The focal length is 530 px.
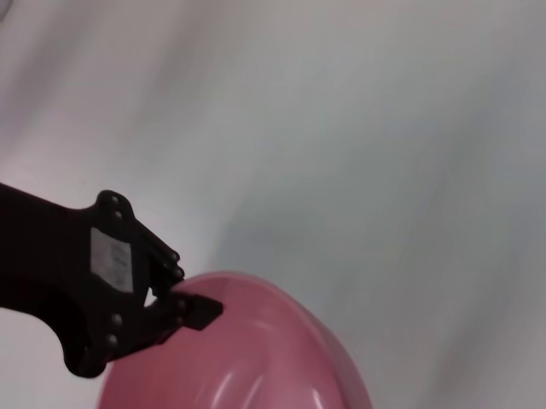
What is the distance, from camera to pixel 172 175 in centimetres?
16.7

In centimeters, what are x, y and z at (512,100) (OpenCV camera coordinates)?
(6.4, -2.5, 13.6)

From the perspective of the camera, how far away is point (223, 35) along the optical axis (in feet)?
0.549

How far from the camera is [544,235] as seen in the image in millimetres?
129

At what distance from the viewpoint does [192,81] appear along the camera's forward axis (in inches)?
6.69

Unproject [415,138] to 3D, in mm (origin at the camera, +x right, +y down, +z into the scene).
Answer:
(42, -16, 143)

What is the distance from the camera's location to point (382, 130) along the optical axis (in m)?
0.146

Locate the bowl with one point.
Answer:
(257, 358)

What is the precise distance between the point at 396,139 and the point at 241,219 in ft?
0.162

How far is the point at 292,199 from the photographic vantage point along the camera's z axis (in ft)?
0.499

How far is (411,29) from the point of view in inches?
5.76

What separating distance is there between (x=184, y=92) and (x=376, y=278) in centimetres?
8.4

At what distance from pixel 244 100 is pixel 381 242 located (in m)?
0.060

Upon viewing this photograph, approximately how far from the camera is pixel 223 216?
15.9 centimetres

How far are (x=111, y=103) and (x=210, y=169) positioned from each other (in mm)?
46
